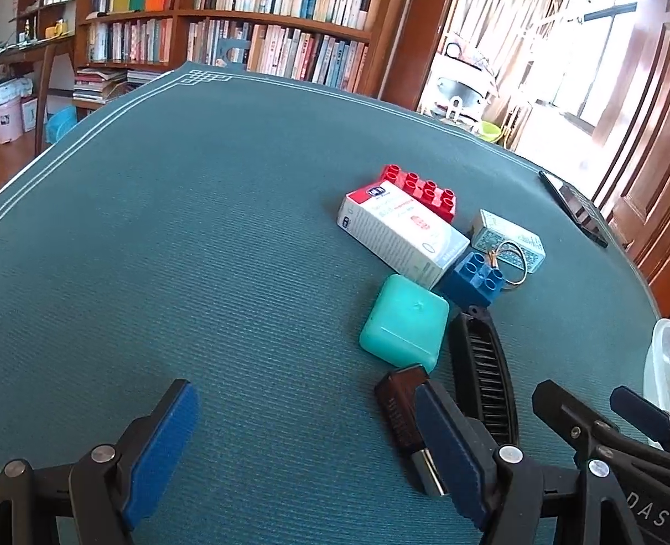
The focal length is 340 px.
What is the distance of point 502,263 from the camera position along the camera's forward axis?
0.826 feet

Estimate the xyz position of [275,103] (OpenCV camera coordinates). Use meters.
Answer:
(-0.068, -0.207, 0.374)

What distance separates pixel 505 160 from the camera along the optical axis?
46.7 cm

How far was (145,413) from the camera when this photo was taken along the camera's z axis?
4.39 inches

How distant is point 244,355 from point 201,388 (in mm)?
25

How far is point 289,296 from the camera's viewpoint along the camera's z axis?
173 mm

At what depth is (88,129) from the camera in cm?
25.4

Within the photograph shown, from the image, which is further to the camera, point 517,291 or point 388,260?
point 517,291

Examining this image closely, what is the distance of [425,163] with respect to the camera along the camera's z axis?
1.136ft

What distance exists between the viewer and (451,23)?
129.44 inches

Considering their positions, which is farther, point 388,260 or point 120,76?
point 120,76

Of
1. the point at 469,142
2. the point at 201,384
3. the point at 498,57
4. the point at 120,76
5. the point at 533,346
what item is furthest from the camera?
the point at 498,57

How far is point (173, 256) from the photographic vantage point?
0.17m

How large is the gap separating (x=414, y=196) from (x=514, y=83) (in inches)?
184.79

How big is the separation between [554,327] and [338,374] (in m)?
0.18

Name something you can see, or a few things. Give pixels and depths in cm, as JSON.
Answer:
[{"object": "black comb", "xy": [481, 363], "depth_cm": 16.1}, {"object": "small brown stick", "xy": [401, 412], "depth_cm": 12.8}]

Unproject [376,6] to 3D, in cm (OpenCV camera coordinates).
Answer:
(14.9, -82.3, 81.1)

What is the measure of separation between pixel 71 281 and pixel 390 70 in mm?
1236
